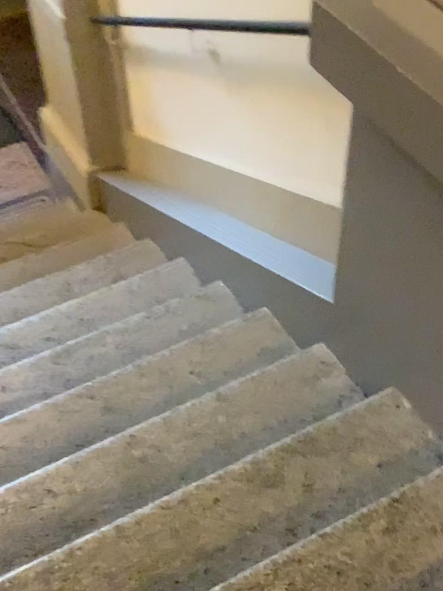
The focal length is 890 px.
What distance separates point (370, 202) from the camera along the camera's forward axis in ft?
6.94

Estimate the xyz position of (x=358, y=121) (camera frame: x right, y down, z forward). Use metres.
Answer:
(0.31, -0.39, 2.04)

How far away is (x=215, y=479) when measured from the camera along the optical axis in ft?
7.17

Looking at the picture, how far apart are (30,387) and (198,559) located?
44.4 inches

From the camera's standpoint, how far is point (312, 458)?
7.16ft

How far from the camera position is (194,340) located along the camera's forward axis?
2976mm

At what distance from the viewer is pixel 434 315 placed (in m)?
2.04

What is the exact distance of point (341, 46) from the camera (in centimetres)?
186

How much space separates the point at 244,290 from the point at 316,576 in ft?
4.41

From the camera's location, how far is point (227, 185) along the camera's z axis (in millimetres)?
3275

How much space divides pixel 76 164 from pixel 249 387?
2.26m

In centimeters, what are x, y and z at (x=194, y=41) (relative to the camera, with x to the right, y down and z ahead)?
(-9, -89, 317)

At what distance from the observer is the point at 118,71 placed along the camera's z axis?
3.92 metres

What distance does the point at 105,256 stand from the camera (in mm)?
3960

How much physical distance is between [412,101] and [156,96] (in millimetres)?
2108

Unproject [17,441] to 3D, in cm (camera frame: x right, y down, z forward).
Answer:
(-60, 43, 262)
